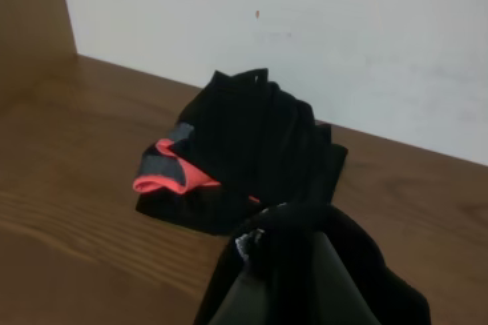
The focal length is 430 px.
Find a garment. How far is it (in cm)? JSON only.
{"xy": [246, 159], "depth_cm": 50.4}
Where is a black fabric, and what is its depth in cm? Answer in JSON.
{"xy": [273, 267], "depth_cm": 7.7}
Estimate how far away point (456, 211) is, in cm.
60.6
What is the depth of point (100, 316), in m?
0.448
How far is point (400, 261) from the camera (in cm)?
53.6
